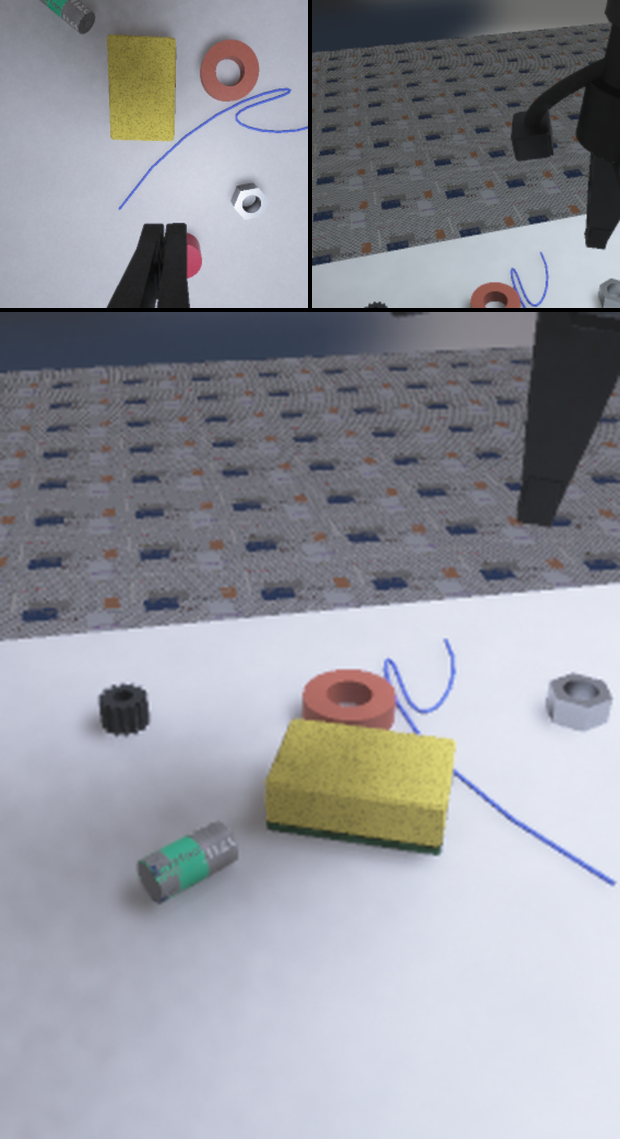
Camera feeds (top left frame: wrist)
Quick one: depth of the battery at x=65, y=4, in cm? approximately 23.9 cm
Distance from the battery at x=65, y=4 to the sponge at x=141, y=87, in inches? approximately 4.3 in
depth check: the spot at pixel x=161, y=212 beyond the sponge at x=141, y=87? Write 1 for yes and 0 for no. 1
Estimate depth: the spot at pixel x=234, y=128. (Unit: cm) approximately 26.5 cm
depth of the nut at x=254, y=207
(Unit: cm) approximately 27.2 cm
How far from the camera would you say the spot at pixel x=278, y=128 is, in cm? approximately 25.9 cm
